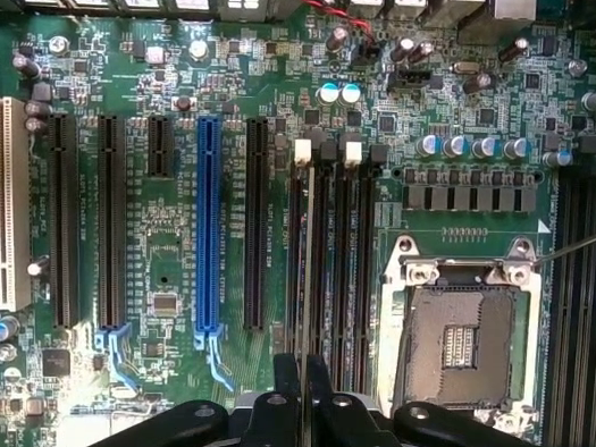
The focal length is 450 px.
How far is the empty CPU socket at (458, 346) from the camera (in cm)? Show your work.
True size ≈ 4.9 cm
Edges: (407, 342), (509, 350)
Size in pixels = √((509 − 407)² + (350 − 342)²) = 102 px
Depth = focal length × true size / size in pixels = 450 × 4.9 / 102 = 21.6 cm
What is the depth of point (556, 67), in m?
0.200
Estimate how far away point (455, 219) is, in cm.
20.2
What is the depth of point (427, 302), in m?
0.202
